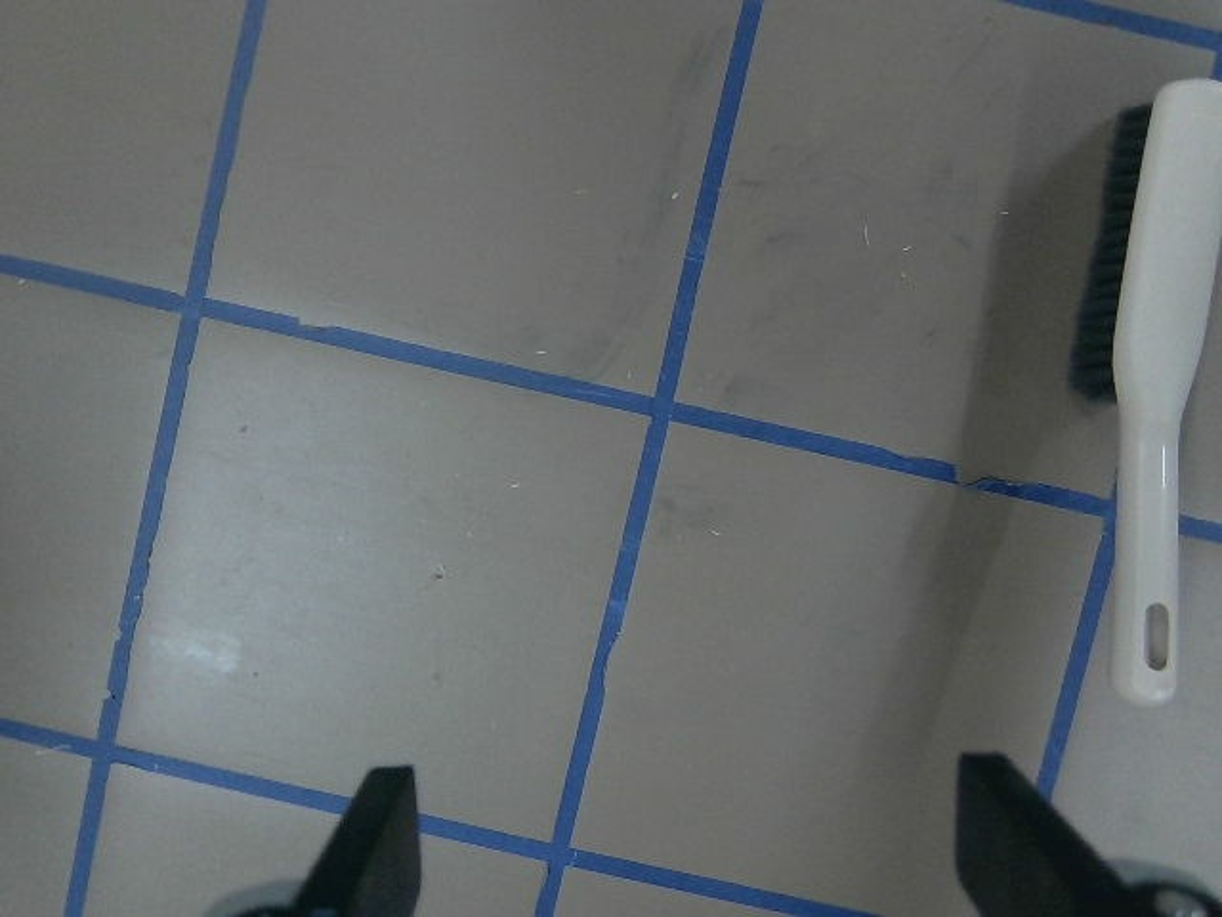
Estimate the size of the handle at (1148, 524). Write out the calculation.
Physical size ≈ 12.1 cm
Opposite edges: (1143, 704), (1152, 423)
Size in the image = sqrt((1152 - 1143)^2 + (704 - 423)^2) = 281 px
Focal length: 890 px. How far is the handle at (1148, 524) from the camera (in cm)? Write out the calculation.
Depth = focal length * physical size / size in the image = 890 * 12.1 / 281 = 38.3 cm
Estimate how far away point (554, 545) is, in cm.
45.5
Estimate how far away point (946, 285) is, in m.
0.45
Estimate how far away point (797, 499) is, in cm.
45.2
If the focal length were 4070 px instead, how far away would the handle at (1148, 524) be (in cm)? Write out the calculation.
Depth = focal length * physical size / size in the image = 4070 * 12.1 / 281 = 175.3 cm
